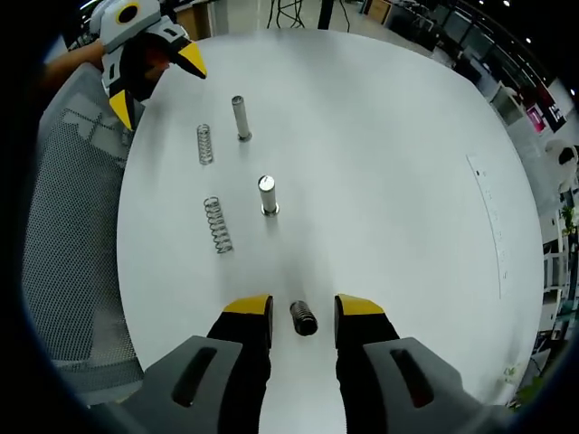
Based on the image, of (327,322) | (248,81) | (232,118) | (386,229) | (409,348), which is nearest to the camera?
(409,348)

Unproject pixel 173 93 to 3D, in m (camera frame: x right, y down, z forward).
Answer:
(-0.212, -0.208, 0.228)

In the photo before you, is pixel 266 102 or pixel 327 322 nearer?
pixel 327 322

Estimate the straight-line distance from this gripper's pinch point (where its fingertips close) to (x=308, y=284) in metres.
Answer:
0.04

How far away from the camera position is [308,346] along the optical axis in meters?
0.15

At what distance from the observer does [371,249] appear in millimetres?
181

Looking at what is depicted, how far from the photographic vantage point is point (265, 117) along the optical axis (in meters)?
0.22

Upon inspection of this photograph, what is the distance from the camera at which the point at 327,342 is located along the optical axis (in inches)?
5.88

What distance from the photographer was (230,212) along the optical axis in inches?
7.03

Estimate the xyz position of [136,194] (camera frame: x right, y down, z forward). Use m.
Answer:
(-0.198, -0.025, 0.174)

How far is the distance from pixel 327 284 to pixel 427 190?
0.18 m

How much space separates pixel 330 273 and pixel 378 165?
13.8 cm

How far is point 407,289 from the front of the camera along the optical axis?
0.559 ft

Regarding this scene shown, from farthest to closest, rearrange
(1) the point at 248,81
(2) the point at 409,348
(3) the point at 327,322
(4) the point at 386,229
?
1. (1) the point at 248,81
2. (4) the point at 386,229
3. (3) the point at 327,322
4. (2) the point at 409,348

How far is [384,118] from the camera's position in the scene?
9.52 inches

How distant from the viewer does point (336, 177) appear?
0.657 ft

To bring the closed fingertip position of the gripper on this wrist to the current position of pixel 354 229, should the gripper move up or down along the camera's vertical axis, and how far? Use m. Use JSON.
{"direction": "up", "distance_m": 0.048}

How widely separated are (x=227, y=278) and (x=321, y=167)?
147 mm

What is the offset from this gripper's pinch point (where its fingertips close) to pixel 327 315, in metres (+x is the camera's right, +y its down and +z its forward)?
(0.025, 0.030, 0.032)

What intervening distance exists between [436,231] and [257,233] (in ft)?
0.70

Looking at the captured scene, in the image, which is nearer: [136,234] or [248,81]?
[136,234]

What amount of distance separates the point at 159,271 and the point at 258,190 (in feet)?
0.45

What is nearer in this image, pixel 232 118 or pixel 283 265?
pixel 283 265

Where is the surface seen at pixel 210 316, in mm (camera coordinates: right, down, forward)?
(-80, 95, 147)

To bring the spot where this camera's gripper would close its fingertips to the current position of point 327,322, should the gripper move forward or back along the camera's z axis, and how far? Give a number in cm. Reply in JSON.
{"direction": "forward", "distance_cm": 3.0}

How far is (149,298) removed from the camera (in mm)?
143

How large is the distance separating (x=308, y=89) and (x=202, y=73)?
0.539 feet
